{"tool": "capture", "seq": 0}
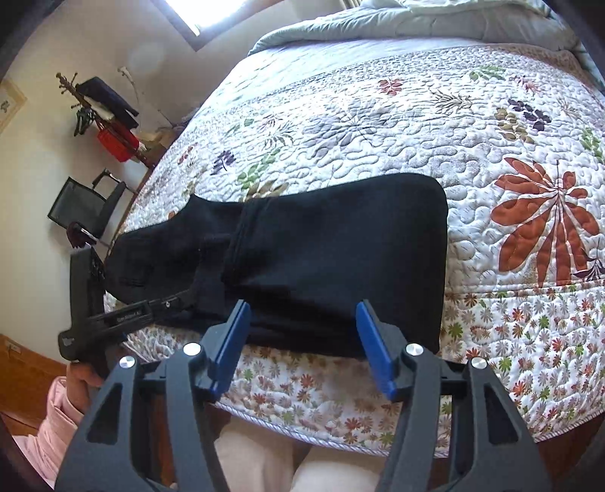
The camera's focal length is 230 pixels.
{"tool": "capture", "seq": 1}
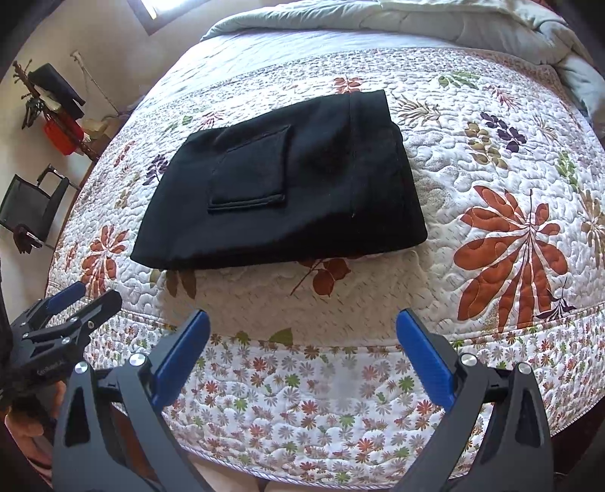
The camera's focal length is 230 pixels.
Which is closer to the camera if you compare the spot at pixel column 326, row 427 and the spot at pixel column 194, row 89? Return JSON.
{"value": "spot at pixel column 326, row 427"}

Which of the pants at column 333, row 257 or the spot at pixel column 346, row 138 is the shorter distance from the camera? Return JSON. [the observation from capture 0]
{"value": "pants at column 333, row 257"}

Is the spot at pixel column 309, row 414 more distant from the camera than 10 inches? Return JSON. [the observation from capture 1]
{"value": false}

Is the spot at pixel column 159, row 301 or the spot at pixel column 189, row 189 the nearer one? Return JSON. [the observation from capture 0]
{"value": "spot at pixel column 159, row 301"}

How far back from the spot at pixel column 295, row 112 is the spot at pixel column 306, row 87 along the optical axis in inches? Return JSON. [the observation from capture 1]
{"value_in": 5.7}

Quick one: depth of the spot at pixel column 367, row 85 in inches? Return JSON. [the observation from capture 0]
{"value_in": 15.6}

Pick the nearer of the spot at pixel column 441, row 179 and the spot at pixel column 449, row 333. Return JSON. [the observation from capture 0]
{"value": "spot at pixel column 449, row 333"}

